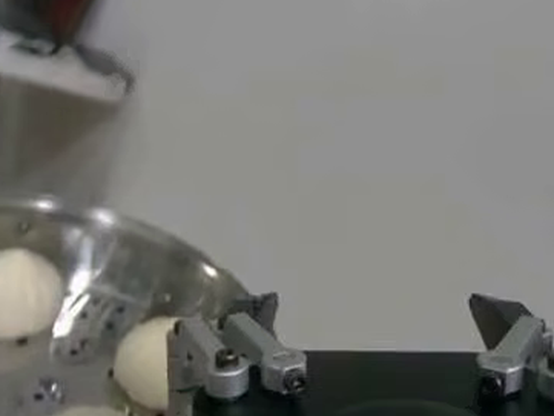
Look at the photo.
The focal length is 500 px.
> For the log: distance between the surface at (514, 244) and the surface at (370, 8)? Roughly is fine. Use a full sentence.
The 3D distance between the surface at (514, 244) and the surface at (370, 8) comes to 31cm.
> Find how much deeper the surface at (381, 224) is than the surface at (514, 244) in this image. Roughly is fine. Use a full sentence.
How much farther the surface at (381, 224) is than the surface at (514, 244) from the camera: 11cm.
> Estimate depth: the surface at (470, 249). Roughly is fine. Use a full sentence.
Looking through the camera, the surface at (470, 249) is about 43cm away.
> Depth estimate for the surface at (373, 280), please. Roughly is fine. Use a full sentence.
The camera sees the surface at (373, 280) at a depth of 51cm.
> By how much does the camera's distance to the surface at (370, 8) exceed its distance to the surface at (85, 260)? Roughly is fine. Use a full sentence.
The front-to-back separation from the surface at (85, 260) back to the surface at (370, 8) is 10cm.
